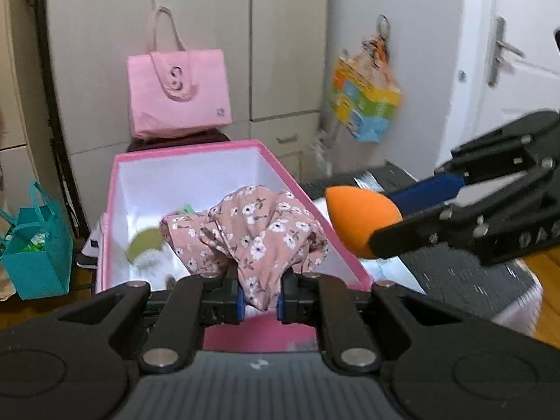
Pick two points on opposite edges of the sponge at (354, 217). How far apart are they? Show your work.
Real size ≈ 3.3 cm
Endpoints: (340, 237), (373, 191)
Size in pixels = sqrt((373 - 340)^2 + (237 - 191)^2) = 57 px
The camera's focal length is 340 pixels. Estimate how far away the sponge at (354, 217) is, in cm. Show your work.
Depth = focal length * real size / size in pixels = 340 * 3.3 / 57 = 19.7 cm
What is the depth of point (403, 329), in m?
0.07
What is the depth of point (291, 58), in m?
1.27
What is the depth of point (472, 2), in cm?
68.5
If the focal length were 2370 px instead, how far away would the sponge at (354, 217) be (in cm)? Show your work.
Depth = focal length * real size / size in pixels = 2370 * 3.3 / 57 = 137.2 cm
